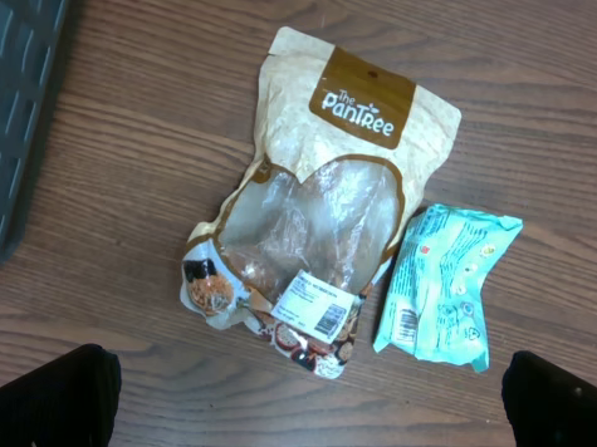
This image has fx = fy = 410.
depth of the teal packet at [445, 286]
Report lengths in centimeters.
29 centimeters
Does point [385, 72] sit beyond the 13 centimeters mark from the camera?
yes
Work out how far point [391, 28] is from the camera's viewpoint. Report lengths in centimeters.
32 centimeters
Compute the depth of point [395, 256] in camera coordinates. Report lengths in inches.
12 inches
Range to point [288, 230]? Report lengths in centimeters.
27 centimeters
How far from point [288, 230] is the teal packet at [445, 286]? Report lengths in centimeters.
12 centimeters
